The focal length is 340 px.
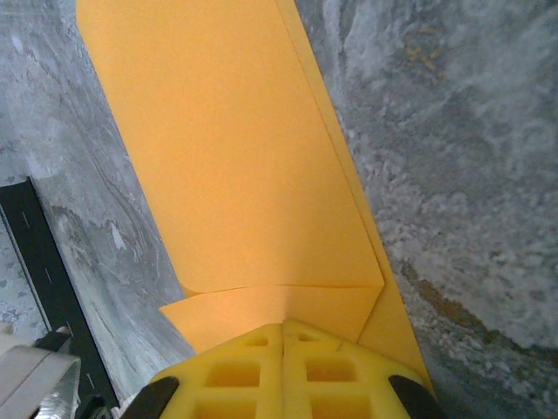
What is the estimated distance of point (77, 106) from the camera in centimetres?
18.4

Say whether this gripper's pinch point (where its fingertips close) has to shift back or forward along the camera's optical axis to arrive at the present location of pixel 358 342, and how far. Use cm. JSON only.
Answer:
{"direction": "back", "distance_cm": 1.8}

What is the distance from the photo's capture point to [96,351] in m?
0.481

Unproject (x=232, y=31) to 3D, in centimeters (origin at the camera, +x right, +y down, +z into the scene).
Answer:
(-1.1, -3.9, 7.5)

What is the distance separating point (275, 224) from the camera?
85 millimetres

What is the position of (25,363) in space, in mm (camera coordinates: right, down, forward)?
(-89, 54, 118)

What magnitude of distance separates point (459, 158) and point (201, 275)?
0.329ft

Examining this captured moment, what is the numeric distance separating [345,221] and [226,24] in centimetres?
5.1

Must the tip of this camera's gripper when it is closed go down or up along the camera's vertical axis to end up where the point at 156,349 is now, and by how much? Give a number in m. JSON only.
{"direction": "down", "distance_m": 0.055}

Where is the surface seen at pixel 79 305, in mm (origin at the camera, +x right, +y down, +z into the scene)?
(-283, 134, 476)

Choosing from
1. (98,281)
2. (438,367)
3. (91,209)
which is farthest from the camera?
(98,281)

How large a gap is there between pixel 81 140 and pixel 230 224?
15.2 centimetres

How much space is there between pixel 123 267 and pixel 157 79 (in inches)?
5.91

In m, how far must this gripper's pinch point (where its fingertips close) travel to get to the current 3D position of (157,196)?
0.077

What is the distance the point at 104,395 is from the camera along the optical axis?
0.481 metres

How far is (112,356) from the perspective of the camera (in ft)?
1.304

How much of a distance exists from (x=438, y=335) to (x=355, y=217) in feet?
0.083

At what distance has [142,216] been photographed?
0.158 metres

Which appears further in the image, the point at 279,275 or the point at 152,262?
the point at 152,262

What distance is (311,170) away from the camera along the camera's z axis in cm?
7.0

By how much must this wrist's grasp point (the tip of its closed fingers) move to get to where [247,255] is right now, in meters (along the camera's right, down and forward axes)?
(-0.011, -0.022, 0.005)

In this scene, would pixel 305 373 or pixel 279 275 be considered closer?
pixel 305 373

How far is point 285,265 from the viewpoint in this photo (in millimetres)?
86

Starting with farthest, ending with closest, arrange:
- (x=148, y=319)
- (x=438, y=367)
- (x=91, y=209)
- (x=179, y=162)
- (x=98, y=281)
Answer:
(x=98, y=281) > (x=91, y=209) > (x=148, y=319) > (x=179, y=162) > (x=438, y=367)

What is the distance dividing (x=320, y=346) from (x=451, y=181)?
46mm

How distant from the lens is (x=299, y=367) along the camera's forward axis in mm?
67

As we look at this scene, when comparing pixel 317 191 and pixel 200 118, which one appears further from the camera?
pixel 200 118
